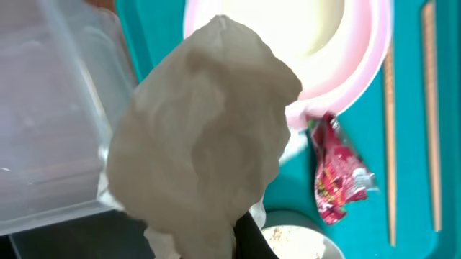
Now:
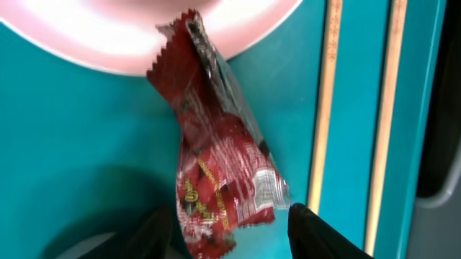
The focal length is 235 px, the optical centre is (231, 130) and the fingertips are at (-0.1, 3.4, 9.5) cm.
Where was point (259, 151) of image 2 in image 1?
[356, 160]
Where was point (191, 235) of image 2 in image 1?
[321, 208]
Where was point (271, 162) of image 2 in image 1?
[362, 165]
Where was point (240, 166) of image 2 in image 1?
[344, 169]
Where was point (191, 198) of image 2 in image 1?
[321, 188]
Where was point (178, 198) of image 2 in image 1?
[315, 188]
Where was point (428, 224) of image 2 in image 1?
out of view
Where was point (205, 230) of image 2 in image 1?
[328, 204]
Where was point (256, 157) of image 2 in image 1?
[353, 162]
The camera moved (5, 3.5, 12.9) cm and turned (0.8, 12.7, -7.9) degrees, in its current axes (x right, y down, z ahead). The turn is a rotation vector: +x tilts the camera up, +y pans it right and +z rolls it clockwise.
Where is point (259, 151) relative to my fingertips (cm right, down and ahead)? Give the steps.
Match in image 1: (356, 160)
Lens distortion: small
Without the rotation = (356, 160) rotated by (-0.8, -12.7, 7.9) degrees = (291, 173)
Shift in x = 291 - 259 = 32 px
Pixels from centre = 291 - 231 = 60 px
Depth = (focal length * move right - pixels from centre * move ahead) / shift = (235 * 5 - 60 * 12.9) / 32 = (1175 - 774) / 32 = 401 / 32 = 12.5 cm
Right of the camera = (x - centre x) * depth / focal length = (259 - 231) * 12.5 / 235 = 1.5 cm
Down from the camera = (y - centre y) * depth / focal length = (151 - 130) * 12.5 / 235 = 1.1 cm
Offset = (right, down, depth) - fingertips = (1.5, 1.1, 12.5) - (-0.1, 3.4, 9.5) = (1.6, -2.3, 3.0) cm
Between the fingers? no
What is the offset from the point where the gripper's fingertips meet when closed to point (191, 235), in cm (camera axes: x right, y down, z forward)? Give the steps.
Match in image 1: (321, 208)
Lens distortion: small
Without the rotation = (321, 208) rotated by (-0.8, -12.7, 7.9) degrees = (255, 215)
Shift in x = 255 - 191 = 64 px
Pixels from centre = 255 - 231 = 24 px
Depth = (focal length * move right - pixels from centre * move ahead) / shift = (235 * 5 - 24 * 12.9) / 64 = (1175 - 309.6) / 64 = 865.4 / 64 = 13.5 cm
Right of the camera = (x - centre x) * depth / focal length = (191 - 231) * 13.5 / 235 = -2.3 cm
Down from the camera = (y - centre y) * depth / focal length = (235 - 130) * 13.5 / 235 = 6.0 cm
Offset = (right, down, depth) - fingertips = (-2.3, 6.0, 13.5) - (-0.1, 3.4, 9.5) = (-2.2, 2.6, 4.0) cm
Between the fingers? no
